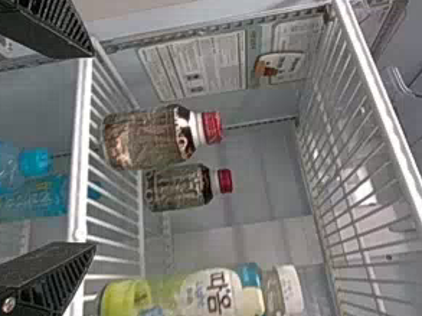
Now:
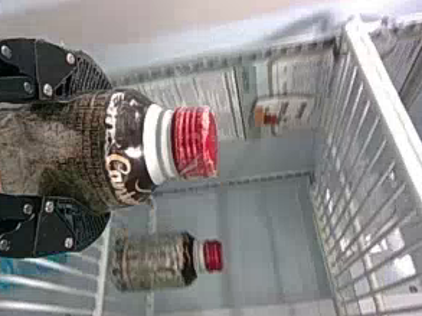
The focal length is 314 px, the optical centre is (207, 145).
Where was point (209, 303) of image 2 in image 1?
[215, 223]
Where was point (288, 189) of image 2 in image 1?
[277, 132]
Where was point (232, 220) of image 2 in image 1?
[231, 158]
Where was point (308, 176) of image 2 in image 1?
[294, 120]
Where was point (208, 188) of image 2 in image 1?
hidden
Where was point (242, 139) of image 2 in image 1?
[244, 88]
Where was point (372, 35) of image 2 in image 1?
[353, 4]
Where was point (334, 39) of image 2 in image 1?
[325, 7]
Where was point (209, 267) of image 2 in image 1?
[223, 189]
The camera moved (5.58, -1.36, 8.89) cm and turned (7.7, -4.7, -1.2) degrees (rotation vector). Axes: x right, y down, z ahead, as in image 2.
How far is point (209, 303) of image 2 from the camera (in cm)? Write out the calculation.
Same point in image 1: (215, 223)
Lens distortion: small
Without the rotation = (215, 223) rotated by (-7.7, 4.7, 1.2) degrees = (240, 271)
Disparity in y = 271 - 303 = -32 px
Pixels from centre = 271 - 145 = 126 px
Depth = (focal length * move down - pixels from centre * move ahead) / disparity = (314 * (-1.36) - 126 * 8.89) / (-32) = (-427.04 - 1120.14) / (-32) = -1547.18 / (-32) = 48.3 cm
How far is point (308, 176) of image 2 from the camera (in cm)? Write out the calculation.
Same point in image 1: (294, 120)
Lens distortion: small
Without the rotation = (294, 120) rotated by (-7.7, 4.7, 1.2) degrees = (322, 164)
Disparity in x = 322 - 308 = 14 px
Pixels from centre = 322 - 207 = 115 px
Depth = (focal length * move right - pixels from centre * move ahead) / disparity = (314 * 5.58 - 115 * 8.89) / 14 = (1752.12 - 1022.35) / 14 = 729.77 / 14 = 52.1 cm
